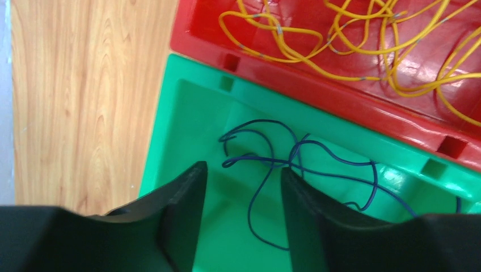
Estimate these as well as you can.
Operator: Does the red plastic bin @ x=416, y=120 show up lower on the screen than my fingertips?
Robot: no
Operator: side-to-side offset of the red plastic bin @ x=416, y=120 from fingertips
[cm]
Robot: 6.3 centimetres right
